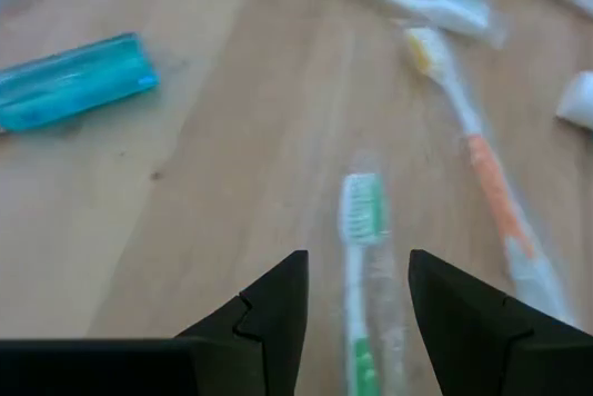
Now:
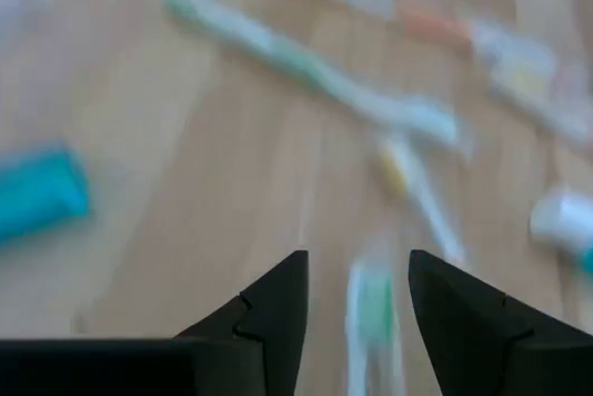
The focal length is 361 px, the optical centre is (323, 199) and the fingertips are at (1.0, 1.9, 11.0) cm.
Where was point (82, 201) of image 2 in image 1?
[151, 80]
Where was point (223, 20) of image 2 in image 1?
out of view
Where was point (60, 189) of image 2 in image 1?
[131, 66]
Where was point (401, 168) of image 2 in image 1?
[428, 55]
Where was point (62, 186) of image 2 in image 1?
[133, 64]
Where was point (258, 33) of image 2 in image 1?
out of view
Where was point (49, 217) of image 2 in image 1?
[124, 93]
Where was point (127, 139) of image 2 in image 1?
[182, 32]
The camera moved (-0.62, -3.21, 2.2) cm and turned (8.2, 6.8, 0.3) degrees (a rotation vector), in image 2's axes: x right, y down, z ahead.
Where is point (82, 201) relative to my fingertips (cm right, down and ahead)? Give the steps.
Match in image 1: (151, 80)
Lens distortion: small
With the camera's turn undone = (151, 80) rotated by (-8.2, -6.8, -0.3) degrees = (102, 130)
Shift in y = 130 - 201 = -71 px
Pixels from centre = 130 - 199 = -69 px
Depth = (focal length * move down - pixels from centre * move ahead) / shift = (361 * (-3.21) - (-69) * 2.2) / (-71) = (-1158.81 - (-151.8)) / (-71) = -1007.01 / (-71) = 14.2 cm
Right of the camera = (x - centre x) * depth / focal length = (82 - 323) * 14.2 / 361 = -9.5 cm
Down from the camera = (y - centre y) * depth / focal length = (201 - 199) * 14.2 / 361 = 0.1 cm
Offset = (right, down, depth) - fingertips = (-9.5, 0.1, 14.2) - (1.0, 1.9, 11.0) = (-10.5, -1.8, 3.2) cm
Would closing now pinch that exact spot? no
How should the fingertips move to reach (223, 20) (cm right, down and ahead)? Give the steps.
Match in image 1: out of view, so can't triangulate
Depth by eye ≈ 21.3 cm
Right of the camera = (x - centre x) * depth / focal length = (223 - 323) * 21.3 / 361 = -5.9 cm
Down from the camera = (y - centre y) * depth / focal length = (20 - 199) * 21.3 / 361 = -10.6 cm
Offset = (right, down, depth) - fingertips = (-5.9, -10.6, 21.3) - (1.0, 1.9, 11.0) = (-6.9, -12.5, 10.3) cm
Would closing now pinch that exact spot? no
